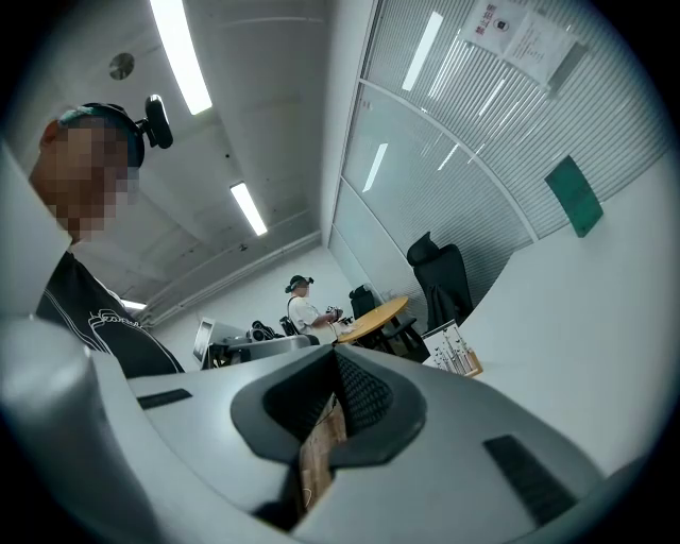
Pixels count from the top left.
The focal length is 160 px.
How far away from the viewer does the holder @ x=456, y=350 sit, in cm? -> 30 cm
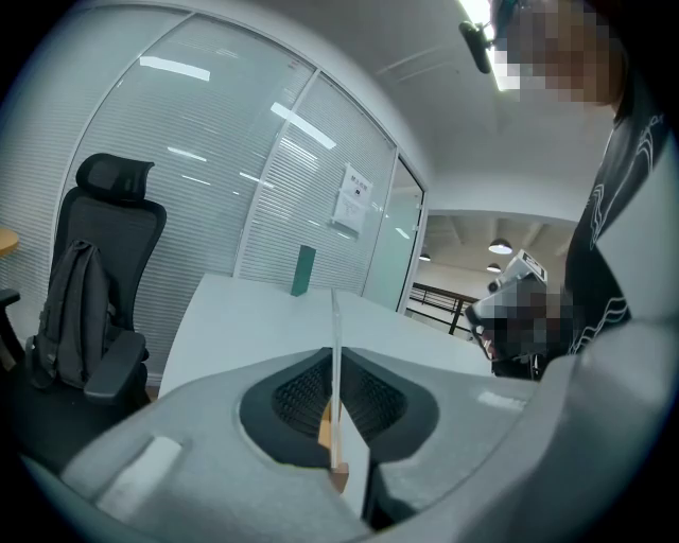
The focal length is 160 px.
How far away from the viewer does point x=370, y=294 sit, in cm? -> 160 cm
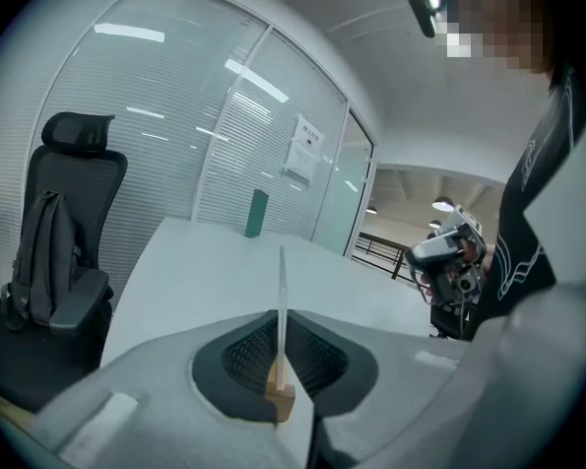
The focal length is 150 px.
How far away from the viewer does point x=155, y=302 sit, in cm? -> 16 cm
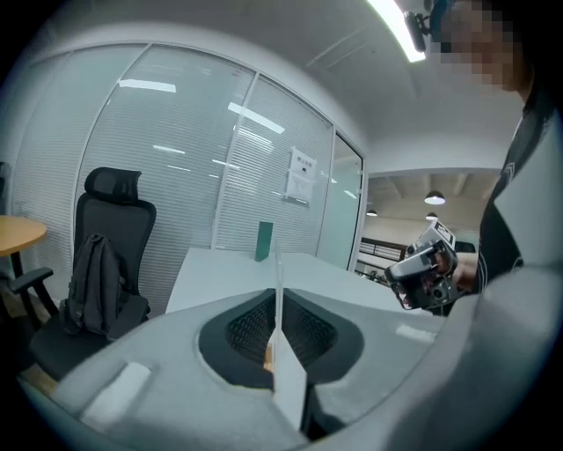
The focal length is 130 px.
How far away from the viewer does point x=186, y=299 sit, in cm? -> 32 cm
